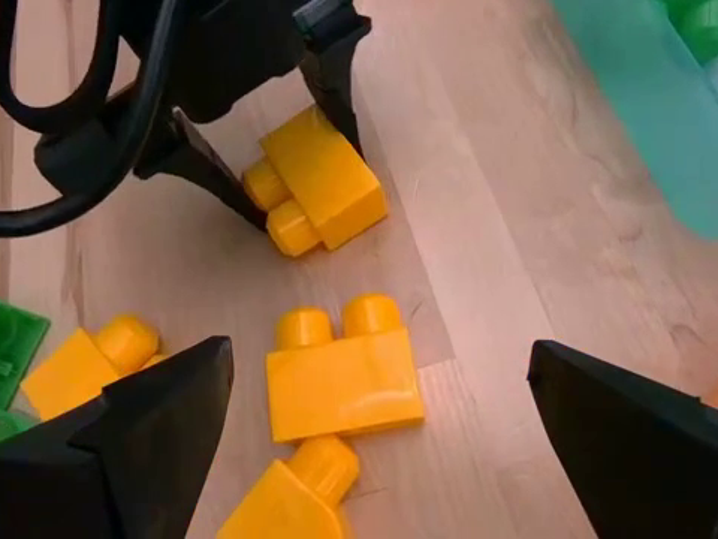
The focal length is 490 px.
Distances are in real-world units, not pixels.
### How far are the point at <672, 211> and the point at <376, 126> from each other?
16.1 centimeters

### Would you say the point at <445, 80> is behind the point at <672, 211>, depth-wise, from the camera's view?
yes

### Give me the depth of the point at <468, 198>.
26.0 centimeters

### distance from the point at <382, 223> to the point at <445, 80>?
10.1 centimeters

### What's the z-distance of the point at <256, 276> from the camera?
25.9 centimeters

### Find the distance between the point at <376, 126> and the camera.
28.4 centimeters

